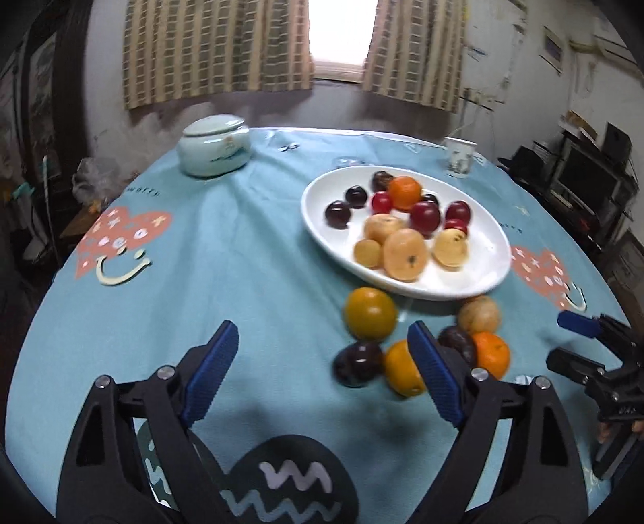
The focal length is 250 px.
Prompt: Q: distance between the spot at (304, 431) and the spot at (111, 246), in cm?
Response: 28.4 centimeters

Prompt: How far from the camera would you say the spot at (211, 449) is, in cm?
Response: 10.3 centimeters

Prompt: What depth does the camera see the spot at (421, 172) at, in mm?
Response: 450 millimeters

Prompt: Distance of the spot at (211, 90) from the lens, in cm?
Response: 74.6 centimeters

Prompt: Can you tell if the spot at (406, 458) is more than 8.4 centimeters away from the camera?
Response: yes

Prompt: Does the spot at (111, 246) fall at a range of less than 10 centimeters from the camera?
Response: no

